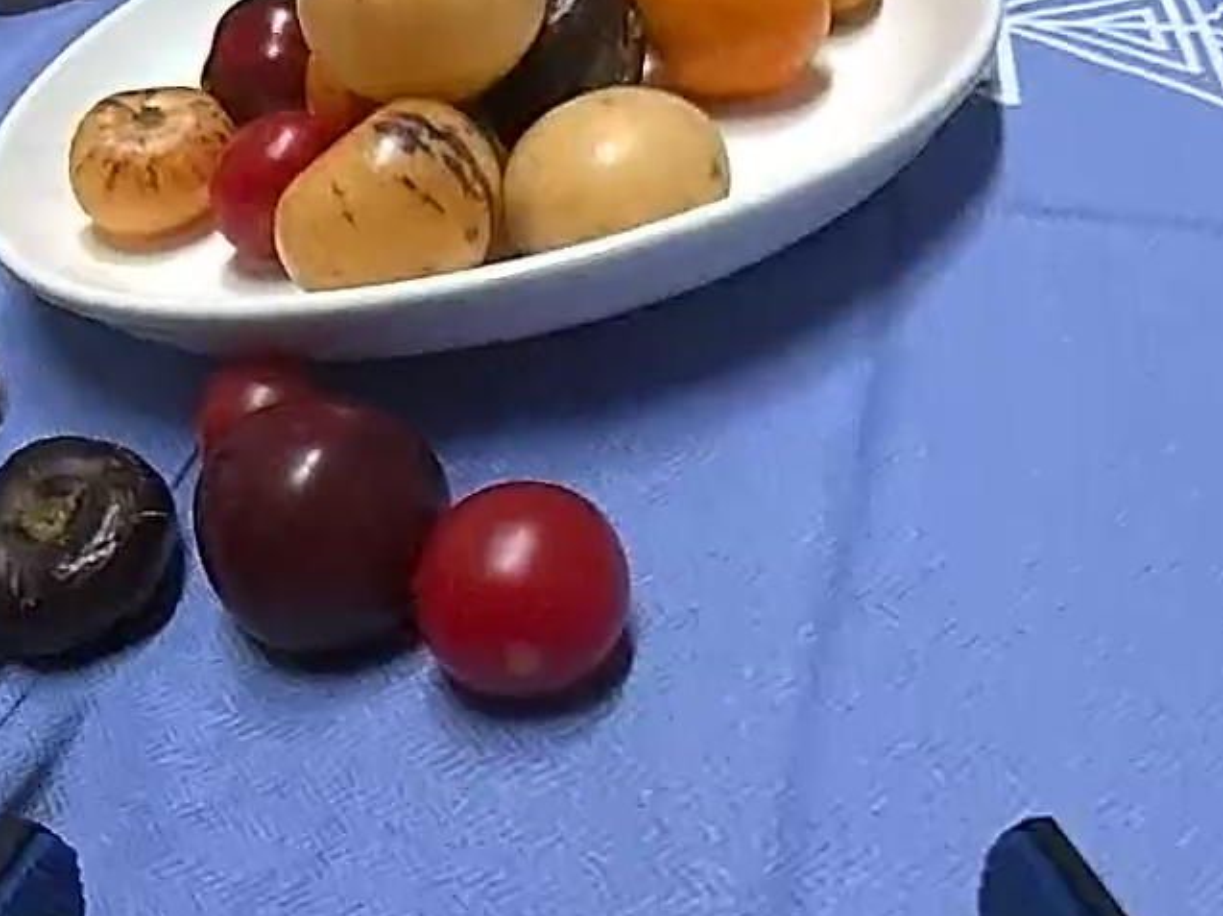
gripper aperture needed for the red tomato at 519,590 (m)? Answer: 0.030 m.
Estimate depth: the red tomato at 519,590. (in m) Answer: 0.159 m.
